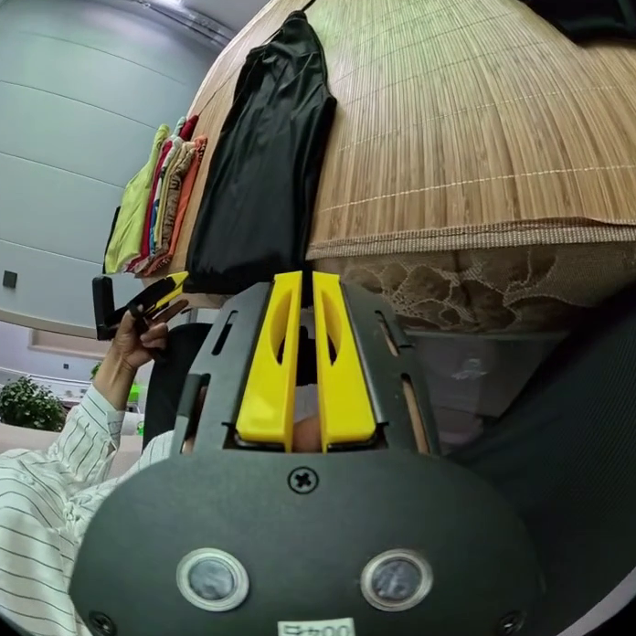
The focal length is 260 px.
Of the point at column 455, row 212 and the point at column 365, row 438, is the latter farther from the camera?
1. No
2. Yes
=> 1
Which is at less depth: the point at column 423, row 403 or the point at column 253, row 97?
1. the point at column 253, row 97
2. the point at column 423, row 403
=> 2
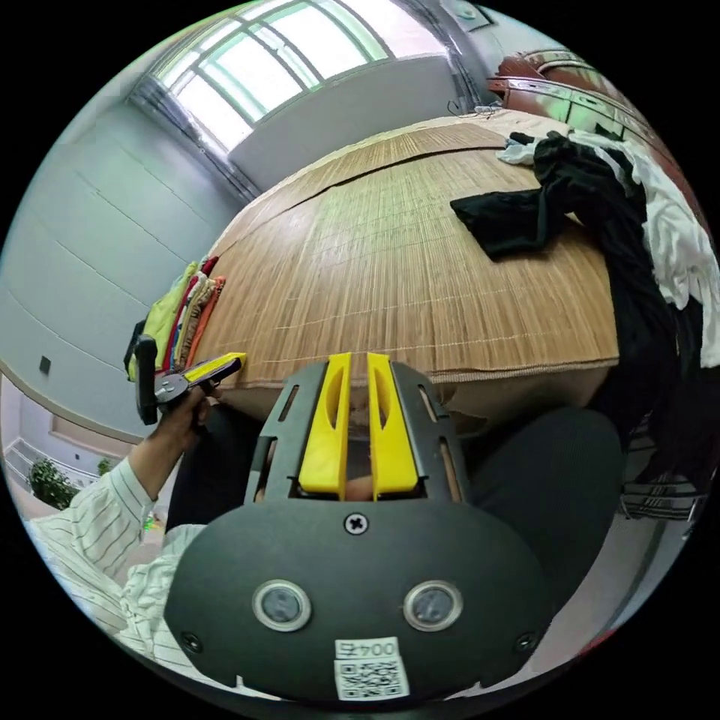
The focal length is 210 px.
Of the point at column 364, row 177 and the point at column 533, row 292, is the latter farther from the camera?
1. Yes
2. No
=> 2
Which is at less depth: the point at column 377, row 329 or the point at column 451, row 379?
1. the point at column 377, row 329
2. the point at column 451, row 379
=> 2
